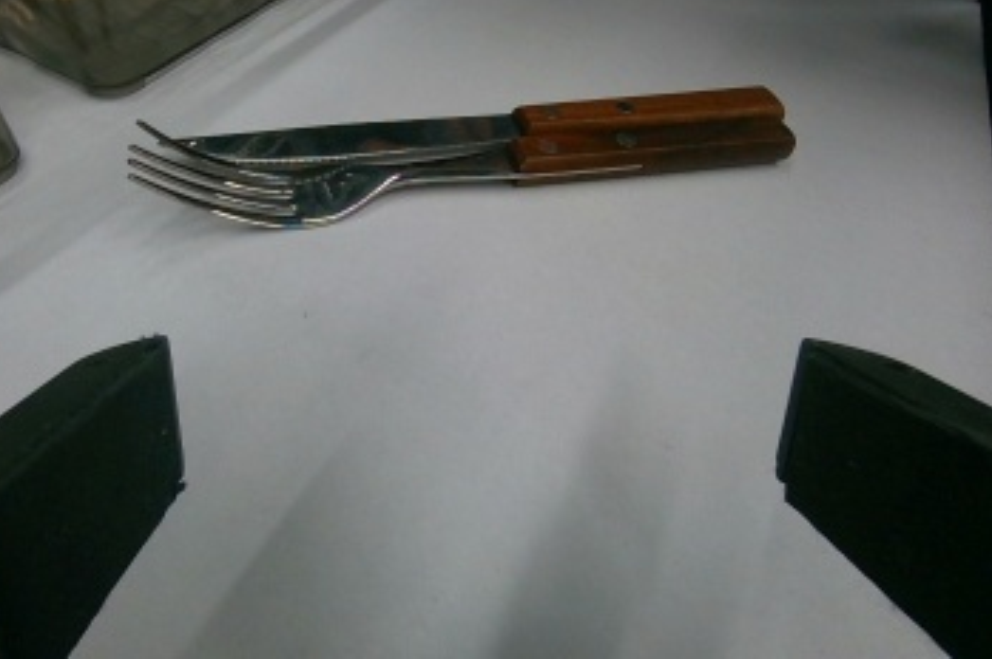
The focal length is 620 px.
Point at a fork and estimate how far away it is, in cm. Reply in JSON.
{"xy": [248, 191], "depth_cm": 17.0}
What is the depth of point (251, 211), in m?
0.167
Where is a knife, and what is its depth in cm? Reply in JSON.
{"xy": [390, 132], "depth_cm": 18.8}
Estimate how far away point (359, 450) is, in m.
0.132
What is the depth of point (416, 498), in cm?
12.7
